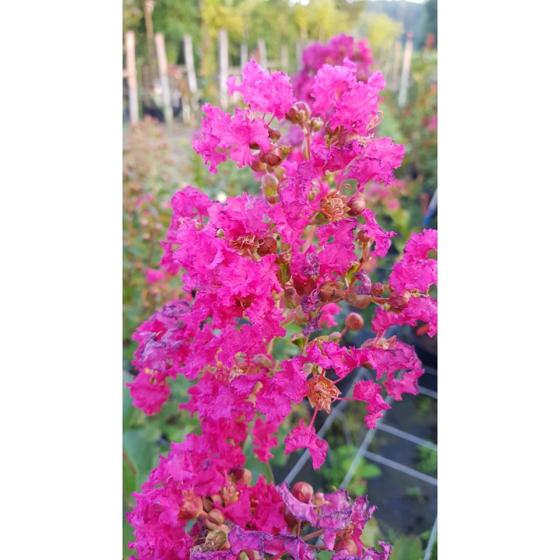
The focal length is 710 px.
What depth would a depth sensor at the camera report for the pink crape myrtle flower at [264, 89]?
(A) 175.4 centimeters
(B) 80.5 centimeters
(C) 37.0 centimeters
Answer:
C
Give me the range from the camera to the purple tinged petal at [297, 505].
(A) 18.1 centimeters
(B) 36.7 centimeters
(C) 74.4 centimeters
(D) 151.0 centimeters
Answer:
B
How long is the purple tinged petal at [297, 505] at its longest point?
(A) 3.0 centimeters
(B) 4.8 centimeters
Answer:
A
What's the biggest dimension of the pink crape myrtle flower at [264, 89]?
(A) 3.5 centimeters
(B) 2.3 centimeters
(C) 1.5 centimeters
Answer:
A
